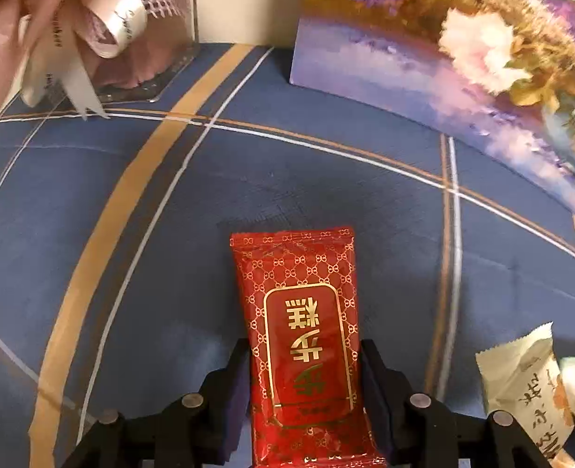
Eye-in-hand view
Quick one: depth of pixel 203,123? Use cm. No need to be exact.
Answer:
21 centimeters
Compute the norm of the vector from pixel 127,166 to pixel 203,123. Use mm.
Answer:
68 millimeters
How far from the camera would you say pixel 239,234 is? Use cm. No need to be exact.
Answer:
14 centimeters
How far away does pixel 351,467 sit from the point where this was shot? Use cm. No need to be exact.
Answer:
9 centimeters
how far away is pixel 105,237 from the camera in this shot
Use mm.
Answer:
165 millimeters
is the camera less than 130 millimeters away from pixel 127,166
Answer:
no
